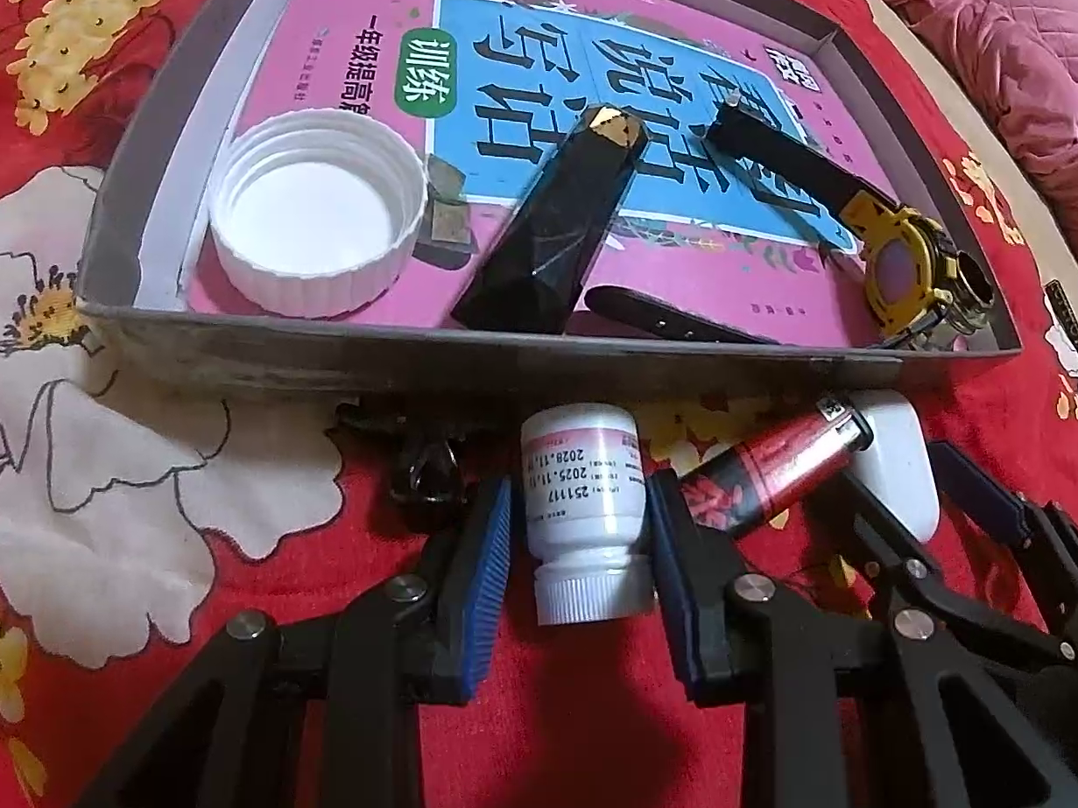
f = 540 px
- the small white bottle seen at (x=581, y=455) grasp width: 1 in.
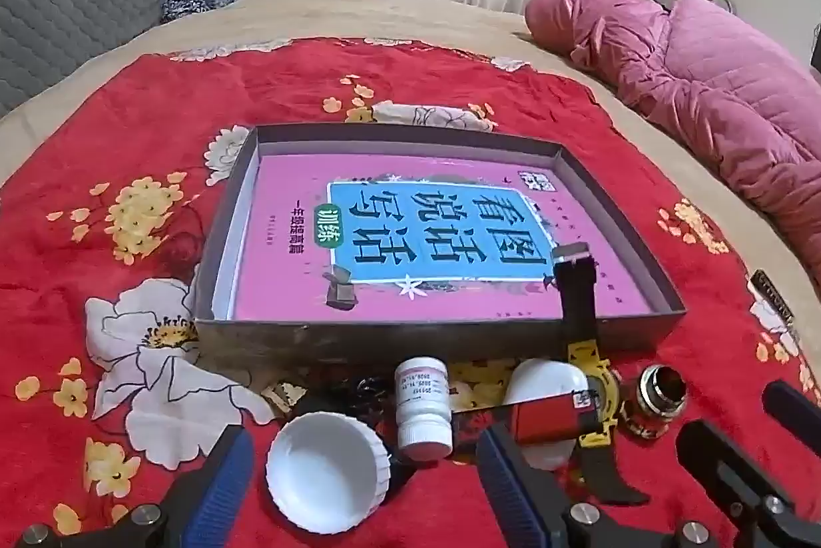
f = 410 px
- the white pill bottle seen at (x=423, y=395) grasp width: 1 in.
